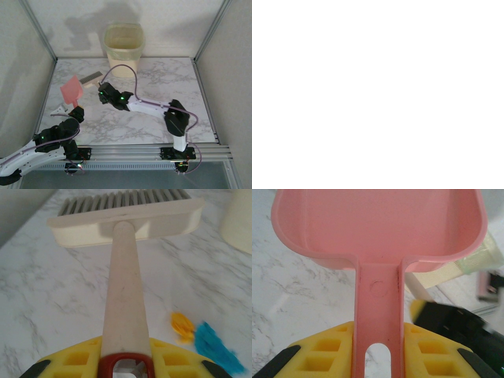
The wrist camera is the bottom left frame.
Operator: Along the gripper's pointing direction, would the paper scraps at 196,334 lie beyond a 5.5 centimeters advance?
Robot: yes
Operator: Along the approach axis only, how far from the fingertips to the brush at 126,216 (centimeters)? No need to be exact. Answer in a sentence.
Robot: Along the tool axis, the brush at 126,216 sits beyond the tool tip by 8 centimeters.
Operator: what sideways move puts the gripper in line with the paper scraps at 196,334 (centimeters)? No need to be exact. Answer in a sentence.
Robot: Relative to the jaws, the side-to-side position of the paper scraps at 196,334 is 10 centimeters right.
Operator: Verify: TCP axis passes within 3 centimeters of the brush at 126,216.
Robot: no
